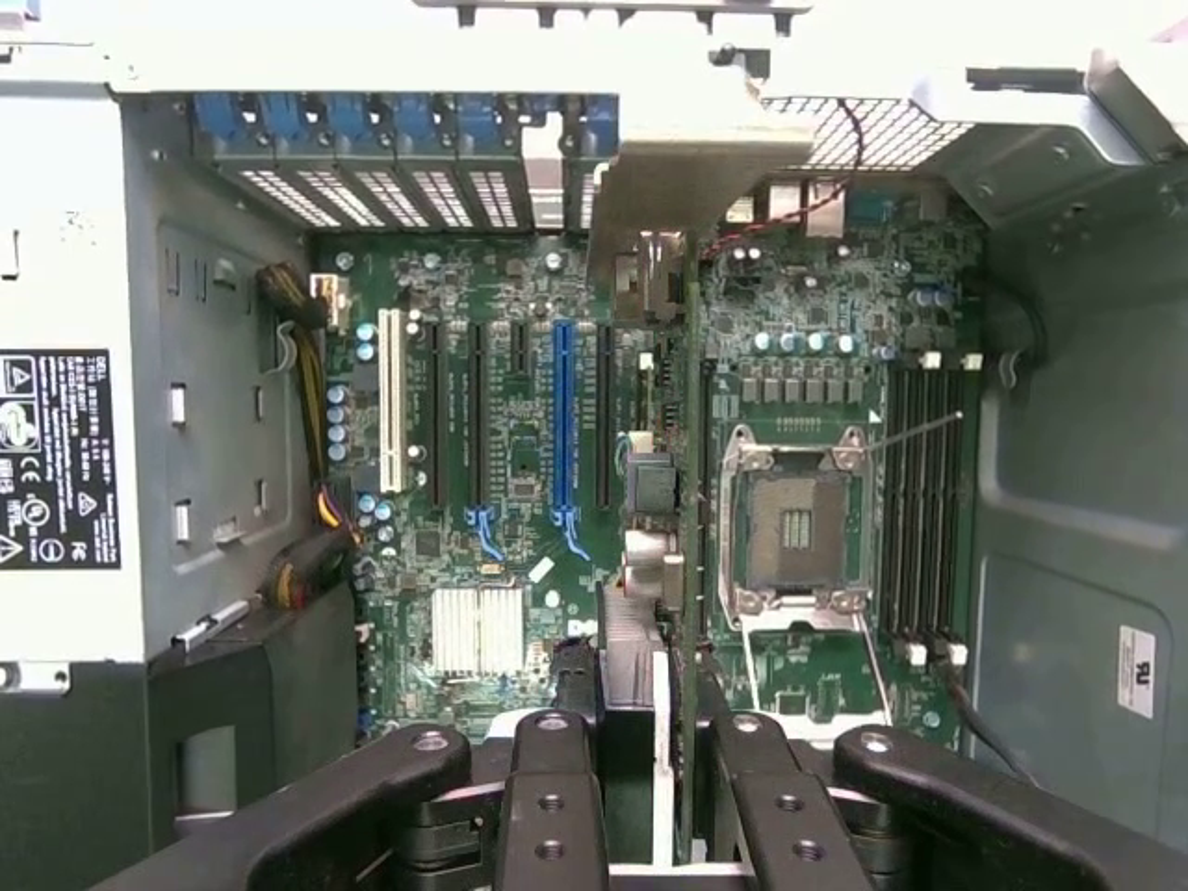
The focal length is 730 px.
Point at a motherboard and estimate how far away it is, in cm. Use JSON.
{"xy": [533, 437], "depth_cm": 35.6}
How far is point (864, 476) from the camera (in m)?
0.361
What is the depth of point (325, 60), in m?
0.200
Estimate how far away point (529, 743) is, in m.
0.109
